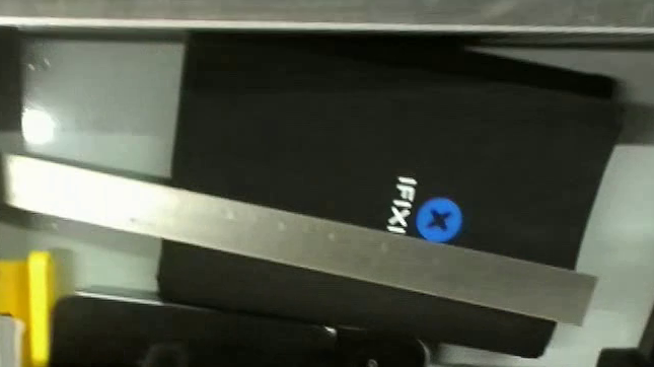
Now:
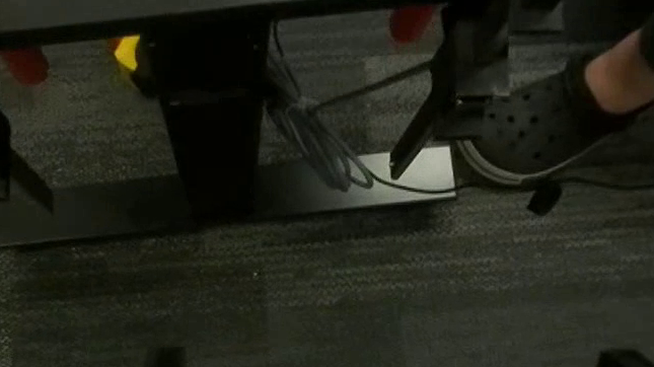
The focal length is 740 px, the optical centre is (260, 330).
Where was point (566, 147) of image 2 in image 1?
out of view
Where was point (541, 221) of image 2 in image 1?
out of view
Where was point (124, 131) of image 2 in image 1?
out of view
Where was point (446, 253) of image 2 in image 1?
out of view
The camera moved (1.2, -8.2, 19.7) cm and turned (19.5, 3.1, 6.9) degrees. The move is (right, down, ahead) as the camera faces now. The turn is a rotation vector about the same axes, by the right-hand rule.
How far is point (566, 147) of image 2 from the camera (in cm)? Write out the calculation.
Same point in image 1: out of view, so can't triangulate
Depth by eye ≈ 103.6 cm
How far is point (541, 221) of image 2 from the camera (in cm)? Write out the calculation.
Same point in image 1: out of view, so can't triangulate
Depth by eye ≈ 106.1 cm
